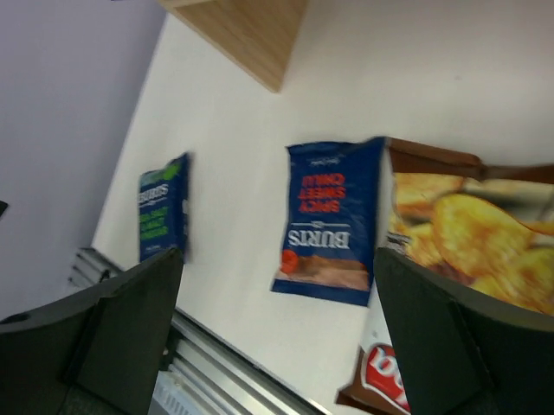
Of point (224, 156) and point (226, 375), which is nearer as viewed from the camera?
point (226, 375)

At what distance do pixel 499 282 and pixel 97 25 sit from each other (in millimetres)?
832

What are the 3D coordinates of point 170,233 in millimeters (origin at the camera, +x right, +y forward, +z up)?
(-183, 562, -38)

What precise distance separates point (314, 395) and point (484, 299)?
368 mm

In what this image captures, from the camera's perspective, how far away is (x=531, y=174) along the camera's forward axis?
264mm

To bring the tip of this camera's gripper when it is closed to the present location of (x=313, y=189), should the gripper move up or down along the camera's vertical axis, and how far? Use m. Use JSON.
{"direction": "up", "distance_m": 0.046}

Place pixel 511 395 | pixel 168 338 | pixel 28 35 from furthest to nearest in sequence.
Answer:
pixel 28 35
pixel 168 338
pixel 511 395

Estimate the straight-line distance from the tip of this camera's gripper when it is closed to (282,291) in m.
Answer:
0.294

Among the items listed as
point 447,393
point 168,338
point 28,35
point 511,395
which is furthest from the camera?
point 28,35

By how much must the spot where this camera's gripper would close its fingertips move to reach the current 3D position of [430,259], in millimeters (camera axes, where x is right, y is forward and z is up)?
(128, 134, -21)

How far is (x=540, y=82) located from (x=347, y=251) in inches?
10.04

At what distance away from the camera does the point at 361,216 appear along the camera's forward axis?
0.385 m

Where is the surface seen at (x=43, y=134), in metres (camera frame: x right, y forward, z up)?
(-0.476, 0.673, 0.155)

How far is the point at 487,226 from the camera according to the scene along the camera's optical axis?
26.2cm

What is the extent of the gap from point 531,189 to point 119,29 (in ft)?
2.687

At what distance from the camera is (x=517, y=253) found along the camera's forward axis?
25.0 centimetres

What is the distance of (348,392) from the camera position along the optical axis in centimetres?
34.1

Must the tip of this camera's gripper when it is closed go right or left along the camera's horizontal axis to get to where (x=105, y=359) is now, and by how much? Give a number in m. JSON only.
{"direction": "left", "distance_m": 0.043}

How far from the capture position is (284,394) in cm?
42.5

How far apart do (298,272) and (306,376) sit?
12.6 cm

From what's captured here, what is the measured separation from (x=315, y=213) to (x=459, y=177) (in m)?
0.173

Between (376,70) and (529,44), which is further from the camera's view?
(376,70)

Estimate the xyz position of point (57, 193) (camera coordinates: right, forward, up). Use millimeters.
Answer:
(-478, 720, 39)

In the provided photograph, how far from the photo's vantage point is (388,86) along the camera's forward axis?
0.421m

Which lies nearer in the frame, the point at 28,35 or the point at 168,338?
the point at 168,338

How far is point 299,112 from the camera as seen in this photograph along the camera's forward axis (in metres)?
0.493

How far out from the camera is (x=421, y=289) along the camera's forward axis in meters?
0.100
